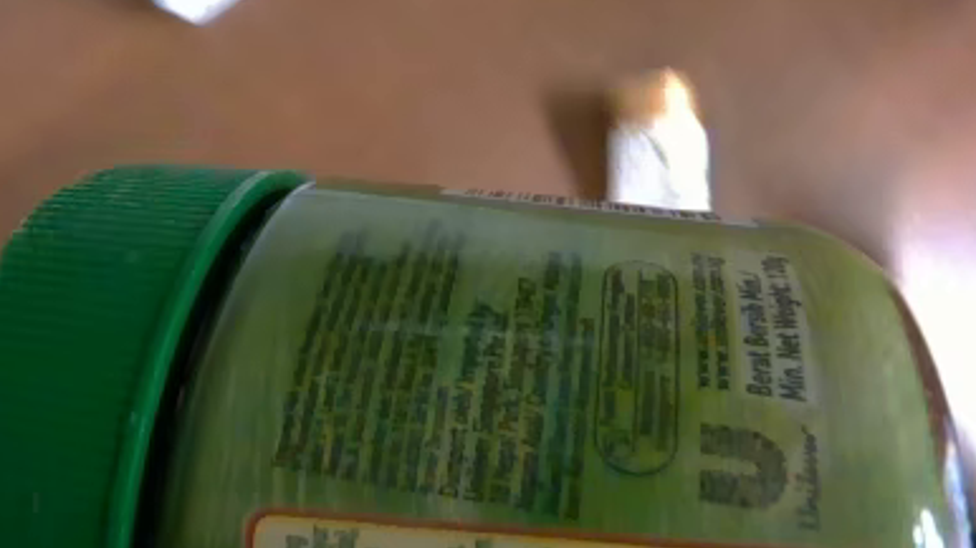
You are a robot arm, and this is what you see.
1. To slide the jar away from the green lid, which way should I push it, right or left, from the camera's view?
right
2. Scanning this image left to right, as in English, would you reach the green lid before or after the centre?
before
